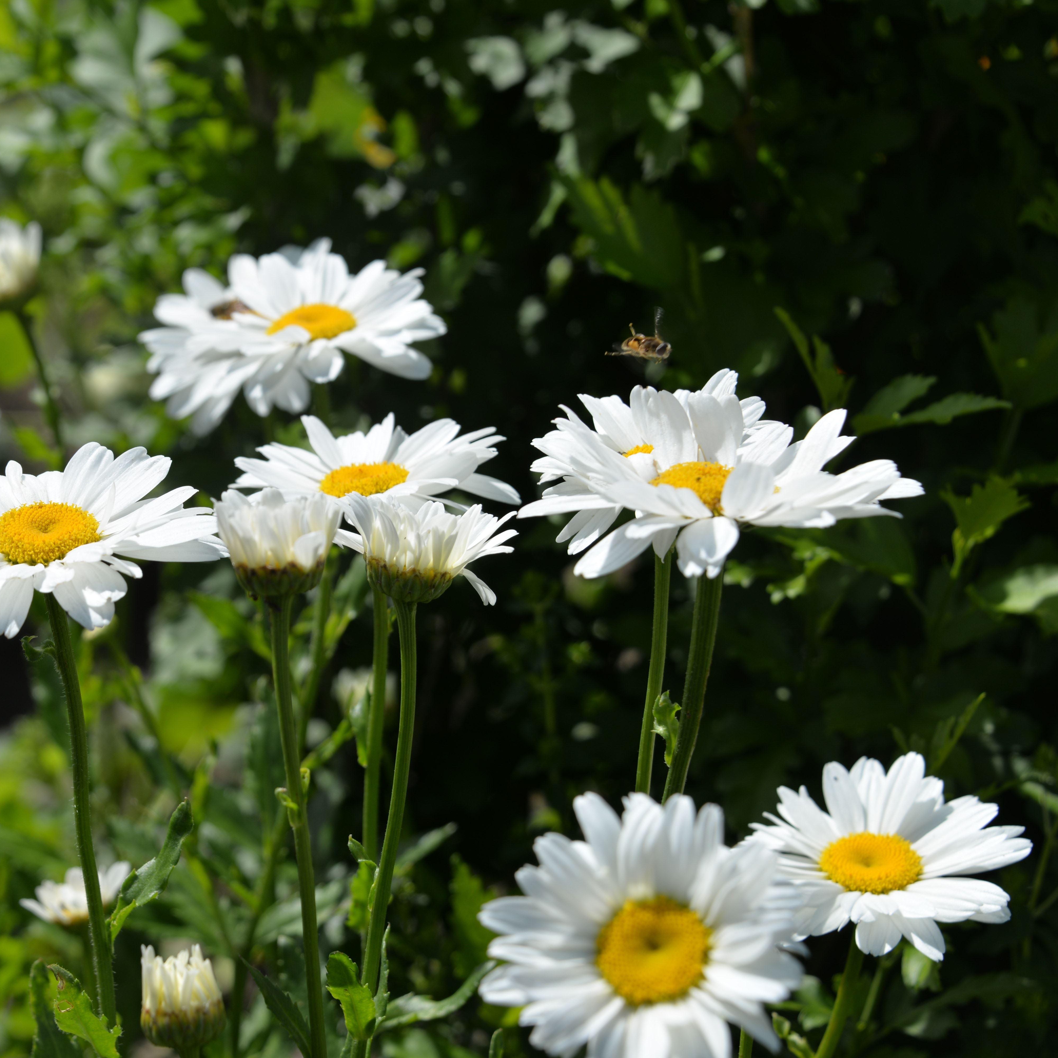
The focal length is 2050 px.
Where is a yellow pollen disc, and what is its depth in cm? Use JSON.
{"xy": [652, 951], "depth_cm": 44.9}
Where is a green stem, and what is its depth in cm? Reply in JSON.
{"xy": [82, 811], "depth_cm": 52.7}
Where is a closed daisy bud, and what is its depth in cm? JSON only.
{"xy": [277, 540], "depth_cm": 49.5}
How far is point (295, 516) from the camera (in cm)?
49.6
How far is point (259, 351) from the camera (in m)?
0.63
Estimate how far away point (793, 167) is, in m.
0.74
